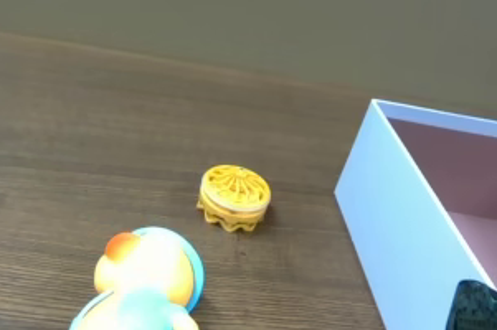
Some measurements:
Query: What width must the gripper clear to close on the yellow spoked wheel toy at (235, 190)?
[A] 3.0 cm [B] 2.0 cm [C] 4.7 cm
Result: C
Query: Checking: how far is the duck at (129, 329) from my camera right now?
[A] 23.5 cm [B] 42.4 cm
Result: A
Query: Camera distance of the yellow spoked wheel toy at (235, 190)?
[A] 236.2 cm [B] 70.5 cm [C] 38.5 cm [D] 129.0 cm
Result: C
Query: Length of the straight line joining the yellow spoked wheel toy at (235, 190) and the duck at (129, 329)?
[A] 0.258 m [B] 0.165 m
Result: B
